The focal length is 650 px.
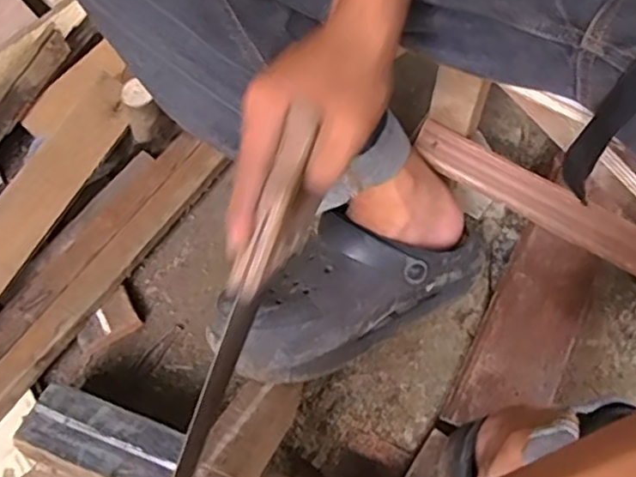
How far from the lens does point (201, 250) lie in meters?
0.702

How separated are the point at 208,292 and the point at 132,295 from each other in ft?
0.254

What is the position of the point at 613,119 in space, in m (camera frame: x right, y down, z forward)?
(0.176, -0.071, 0.371)

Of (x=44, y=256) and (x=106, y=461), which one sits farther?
(x=44, y=256)

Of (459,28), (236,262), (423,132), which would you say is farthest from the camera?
(423,132)

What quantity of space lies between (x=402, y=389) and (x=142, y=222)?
31.1 centimetres

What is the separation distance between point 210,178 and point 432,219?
0.856 feet

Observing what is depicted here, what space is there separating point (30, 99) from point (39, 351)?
0.943 feet

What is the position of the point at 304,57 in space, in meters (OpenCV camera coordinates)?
(-0.007, -0.102, 0.357)

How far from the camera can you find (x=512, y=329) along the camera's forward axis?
62.3 centimetres

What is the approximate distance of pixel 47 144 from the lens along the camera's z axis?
64.2 cm

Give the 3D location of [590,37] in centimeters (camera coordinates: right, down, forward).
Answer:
(16.0, -11.8, 36.2)

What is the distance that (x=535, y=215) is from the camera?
1.924ft

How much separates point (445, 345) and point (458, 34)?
32.0 cm

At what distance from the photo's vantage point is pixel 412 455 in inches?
23.40

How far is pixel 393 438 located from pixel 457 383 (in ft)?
0.254

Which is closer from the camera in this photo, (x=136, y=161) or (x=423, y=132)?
(x=423, y=132)

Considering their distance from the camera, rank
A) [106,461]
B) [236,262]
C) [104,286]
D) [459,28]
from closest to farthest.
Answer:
[236,262] → [459,28] → [106,461] → [104,286]

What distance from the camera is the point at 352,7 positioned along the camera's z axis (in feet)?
1.166

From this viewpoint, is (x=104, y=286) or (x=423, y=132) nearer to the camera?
(x=423, y=132)

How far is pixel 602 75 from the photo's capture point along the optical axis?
1.221 feet

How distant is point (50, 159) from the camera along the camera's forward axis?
0.641 meters

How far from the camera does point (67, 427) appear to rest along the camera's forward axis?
0.545 meters
